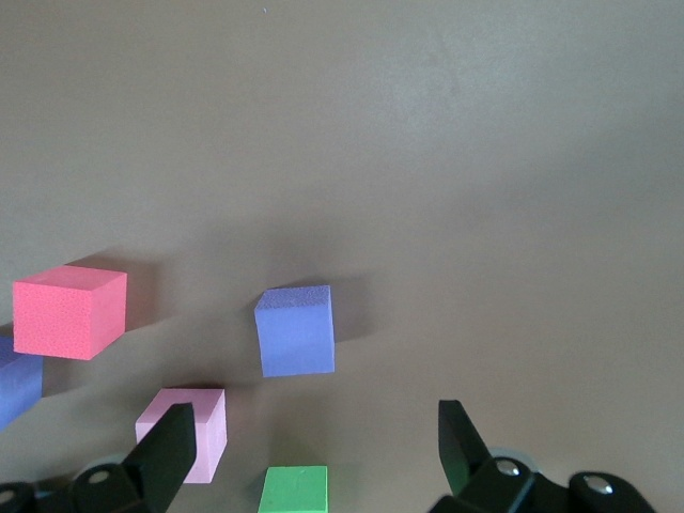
Does the point at <351, 91> lie beyond 6.5 inches of the camera? Format: JSON
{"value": true}
Distance from the point at <166, 293> to the point at <346, 362> (inches)? Roughly is fine. Format: JSON
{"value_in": 7}
Give me the direct distance from the point at <325, 255> to the point at <507, 20>. Measure in inches. Roughly is fine. Format: JSON
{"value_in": 10}
How far are the point at <351, 91> and the point at <471, 148> from each other (inches)? Roughly is fine. Format: JSON
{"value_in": 5}
